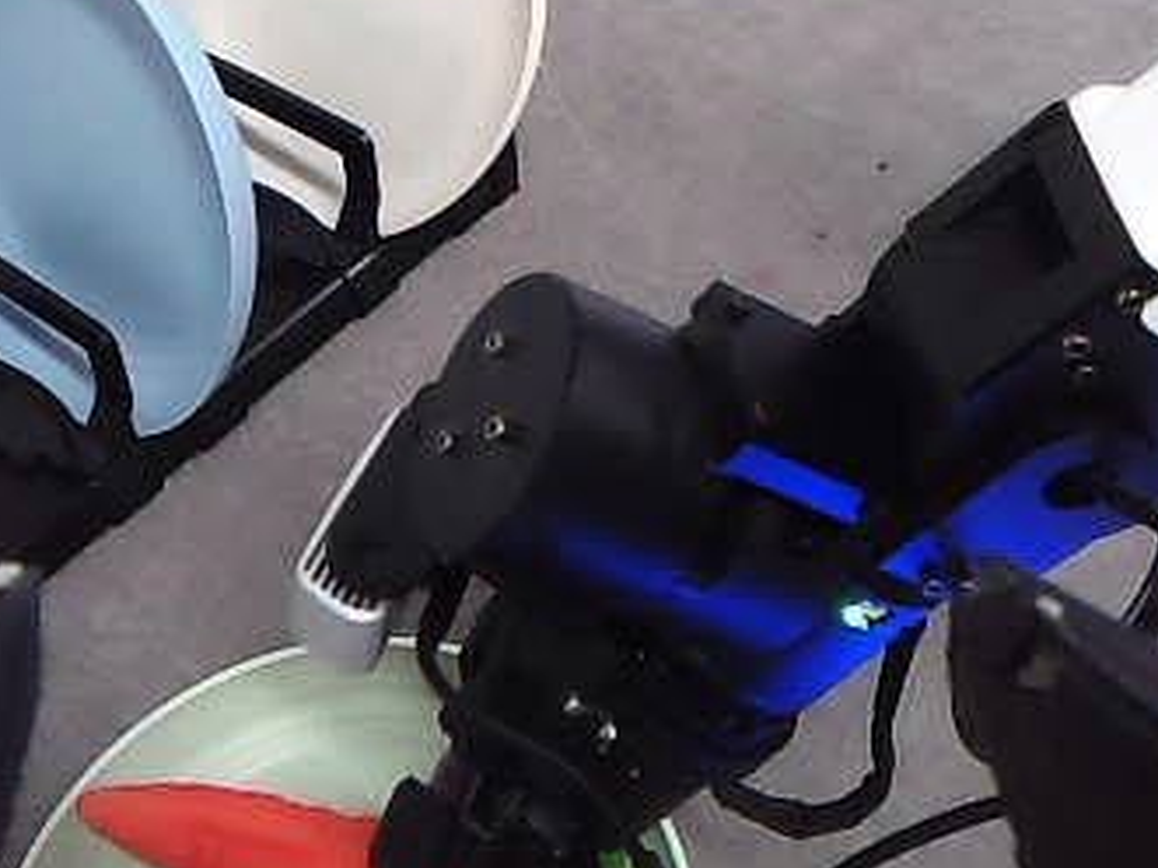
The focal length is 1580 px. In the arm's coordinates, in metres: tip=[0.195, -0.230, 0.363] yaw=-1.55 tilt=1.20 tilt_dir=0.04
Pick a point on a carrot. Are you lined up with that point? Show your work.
Carrot: pixel (236, 841)
Going straight down, the gripper lands: below the image
Offset right in the image ≈ -0.099 m
Offset up in the image ≈ 0.156 m
Image right, in the arm's axes = (cos(yaw), sin(yaw)) = (cos(-1.55), sin(-1.55)) = (0.021, -1.000)
Image up, in the arm's axes = (-sin(yaw), cos(yaw)) = (1.000, 0.021)
Move = offset right × image right + offset up × image up = -0.099 × (0.021, -1.000) + 0.156 × (1.000, 0.021) = (0.154, 0.102) m
New position = tip + move = (0.195, -0.230) + (0.154, 0.102) = (0.349, -0.128) m
Distance to move = √(0.154² + 0.102²) = 0.185 m
Lined up (within 0.02 m)? 0.185 ≥ 0.02, so no
